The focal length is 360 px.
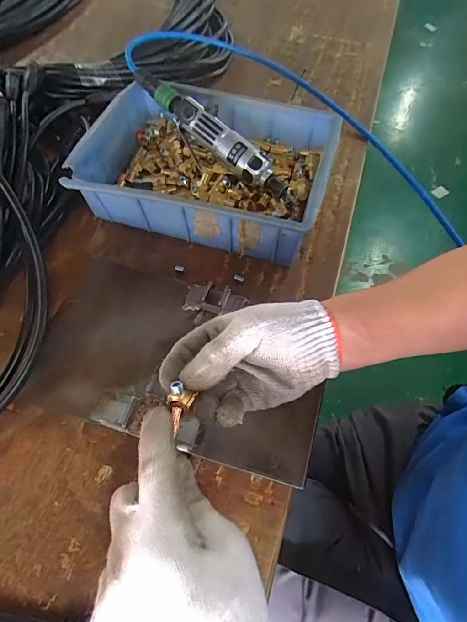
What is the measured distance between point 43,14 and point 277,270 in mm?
800

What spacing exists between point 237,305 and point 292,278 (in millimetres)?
89

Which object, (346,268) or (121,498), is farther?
(346,268)

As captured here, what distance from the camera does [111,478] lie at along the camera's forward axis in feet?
1.10

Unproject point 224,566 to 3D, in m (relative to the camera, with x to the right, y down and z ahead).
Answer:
(-0.005, 0.141, 0.199)

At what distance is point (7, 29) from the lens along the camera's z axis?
2.413 ft

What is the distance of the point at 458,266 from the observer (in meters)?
0.35

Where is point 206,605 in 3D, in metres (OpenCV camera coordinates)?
(-0.014, 0.151, 0.184)

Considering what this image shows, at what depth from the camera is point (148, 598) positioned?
19.1cm

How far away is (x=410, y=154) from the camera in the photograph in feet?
5.48

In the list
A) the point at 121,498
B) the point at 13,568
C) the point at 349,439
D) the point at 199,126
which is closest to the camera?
the point at 121,498

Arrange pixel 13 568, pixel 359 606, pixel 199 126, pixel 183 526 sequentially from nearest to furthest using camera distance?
pixel 183 526 → pixel 13 568 → pixel 359 606 → pixel 199 126

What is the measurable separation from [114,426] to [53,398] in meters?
0.07

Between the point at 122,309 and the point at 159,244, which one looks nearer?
the point at 122,309

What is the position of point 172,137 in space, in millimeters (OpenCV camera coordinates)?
(-88, -250, 517)

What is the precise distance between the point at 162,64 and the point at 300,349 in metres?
0.55

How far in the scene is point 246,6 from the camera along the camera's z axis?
0.84 m

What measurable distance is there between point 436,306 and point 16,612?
1.414ft

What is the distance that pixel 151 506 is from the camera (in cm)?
20.8

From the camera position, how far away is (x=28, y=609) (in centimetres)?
28.6

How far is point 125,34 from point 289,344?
0.82 metres

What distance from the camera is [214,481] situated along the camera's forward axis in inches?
13.05

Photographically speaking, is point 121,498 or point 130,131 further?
point 130,131
